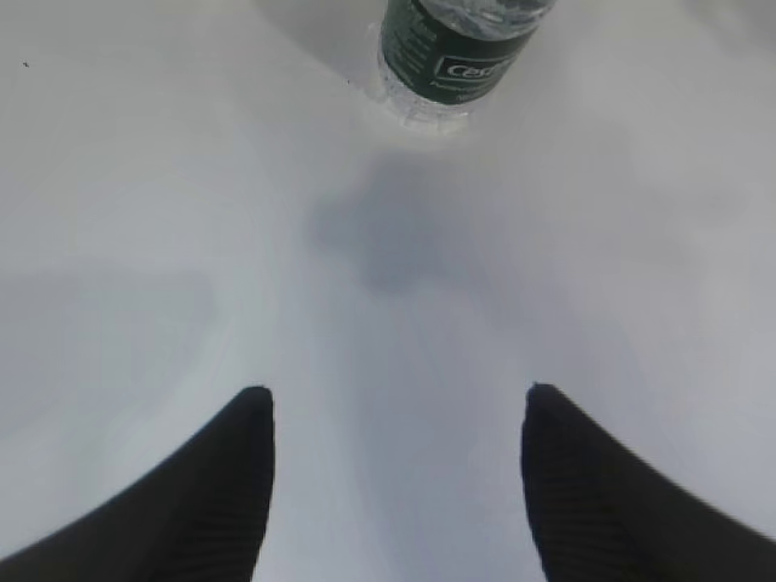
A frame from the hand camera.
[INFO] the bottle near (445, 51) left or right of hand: right
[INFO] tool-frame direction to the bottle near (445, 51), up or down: up
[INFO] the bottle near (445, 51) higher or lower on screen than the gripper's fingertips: higher
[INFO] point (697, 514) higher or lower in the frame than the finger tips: lower
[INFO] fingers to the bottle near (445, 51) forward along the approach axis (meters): 0.11
